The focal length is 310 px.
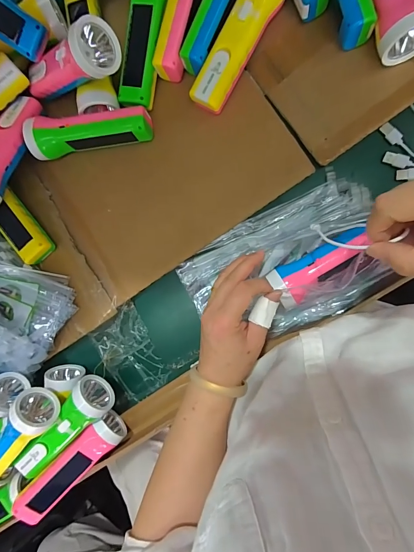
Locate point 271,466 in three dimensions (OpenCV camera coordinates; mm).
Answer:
(48, 142, 229)

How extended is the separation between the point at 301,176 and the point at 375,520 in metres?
0.337

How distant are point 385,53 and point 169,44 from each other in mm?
245

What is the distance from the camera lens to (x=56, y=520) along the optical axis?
839 millimetres

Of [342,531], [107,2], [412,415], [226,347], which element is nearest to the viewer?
[342,531]

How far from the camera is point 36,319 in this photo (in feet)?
1.367

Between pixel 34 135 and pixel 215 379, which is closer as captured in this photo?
pixel 215 379

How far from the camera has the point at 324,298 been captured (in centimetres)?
38.3

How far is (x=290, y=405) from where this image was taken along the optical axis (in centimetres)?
28.4

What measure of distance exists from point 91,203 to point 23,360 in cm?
23.6

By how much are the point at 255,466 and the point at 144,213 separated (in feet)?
1.094

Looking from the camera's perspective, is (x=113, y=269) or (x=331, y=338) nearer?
(x=331, y=338)

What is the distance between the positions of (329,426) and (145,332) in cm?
28.6

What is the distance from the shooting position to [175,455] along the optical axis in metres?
0.331

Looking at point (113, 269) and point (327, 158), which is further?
point (113, 269)

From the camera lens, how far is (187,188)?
0.426 m

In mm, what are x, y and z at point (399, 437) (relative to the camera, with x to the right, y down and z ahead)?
(123, 103, 196)

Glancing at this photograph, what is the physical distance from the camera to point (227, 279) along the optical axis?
33.0 cm

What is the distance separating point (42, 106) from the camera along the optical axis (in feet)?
1.420

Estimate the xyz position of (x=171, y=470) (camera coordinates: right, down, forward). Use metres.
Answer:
(-0.038, 0.207, 0.327)

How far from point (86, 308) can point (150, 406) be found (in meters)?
0.174

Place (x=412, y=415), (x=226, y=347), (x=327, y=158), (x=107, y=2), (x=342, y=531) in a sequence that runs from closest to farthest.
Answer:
(x=342, y=531)
(x=412, y=415)
(x=226, y=347)
(x=327, y=158)
(x=107, y=2)

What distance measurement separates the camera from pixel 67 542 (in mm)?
734
